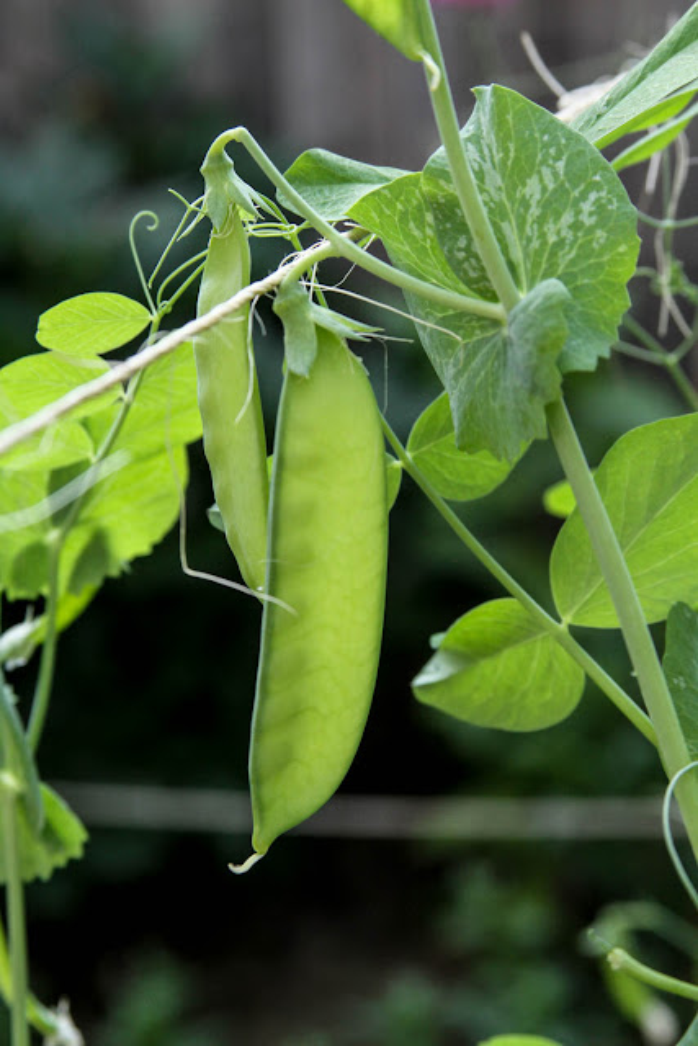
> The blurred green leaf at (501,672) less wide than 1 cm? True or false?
False.
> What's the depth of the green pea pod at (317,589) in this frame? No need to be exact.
The camera is 27 cm from the green pea pod at (317,589).
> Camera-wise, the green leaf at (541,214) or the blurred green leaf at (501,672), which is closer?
The closer one is the green leaf.
